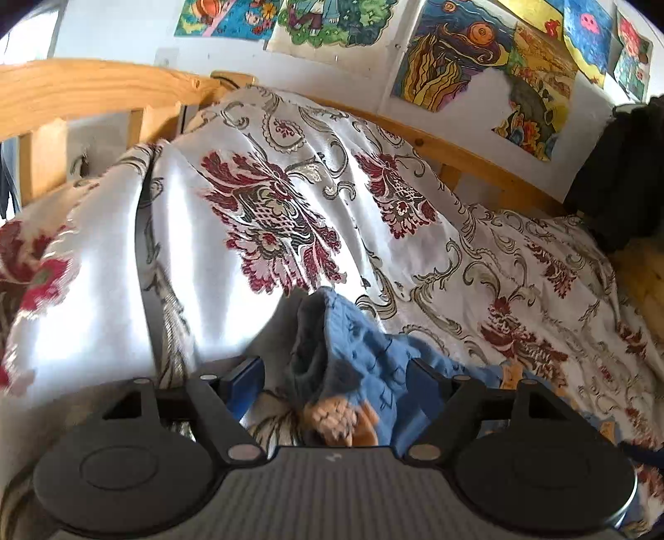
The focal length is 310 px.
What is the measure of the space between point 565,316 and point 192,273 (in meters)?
0.618

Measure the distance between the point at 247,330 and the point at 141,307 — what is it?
59 mm

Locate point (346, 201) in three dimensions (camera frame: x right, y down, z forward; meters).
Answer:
(0.013, -0.108, 0.375)

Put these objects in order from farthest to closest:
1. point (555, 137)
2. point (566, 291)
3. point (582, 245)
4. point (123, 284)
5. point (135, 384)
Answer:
1. point (555, 137)
2. point (582, 245)
3. point (566, 291)
4. point (123, 284)
5. point (135, 384)

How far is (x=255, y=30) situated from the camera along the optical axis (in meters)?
0.510

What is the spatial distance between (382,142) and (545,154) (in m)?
0.592

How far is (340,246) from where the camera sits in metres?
0.298

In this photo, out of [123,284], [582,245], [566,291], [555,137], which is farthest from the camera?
[555,137]

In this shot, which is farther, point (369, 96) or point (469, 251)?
point (369, 96)

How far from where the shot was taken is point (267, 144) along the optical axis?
340mm

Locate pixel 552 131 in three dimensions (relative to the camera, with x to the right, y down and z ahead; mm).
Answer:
(645, -465, 661)

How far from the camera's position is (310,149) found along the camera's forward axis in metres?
0.356

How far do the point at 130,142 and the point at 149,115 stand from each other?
0.042 metres

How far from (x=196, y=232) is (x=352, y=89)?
63.4 cm

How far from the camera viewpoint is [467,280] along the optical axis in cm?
42.9

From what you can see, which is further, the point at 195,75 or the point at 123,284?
the point at 195,75

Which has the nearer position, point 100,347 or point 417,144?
point 100,347

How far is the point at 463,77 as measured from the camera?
59.7 cm

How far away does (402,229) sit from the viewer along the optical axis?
0.421 m

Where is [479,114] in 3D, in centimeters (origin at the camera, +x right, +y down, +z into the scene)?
(37.4, -45.3, 65.0)

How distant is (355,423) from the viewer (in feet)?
0.424

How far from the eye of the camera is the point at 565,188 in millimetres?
756

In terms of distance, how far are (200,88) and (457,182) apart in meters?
0.609
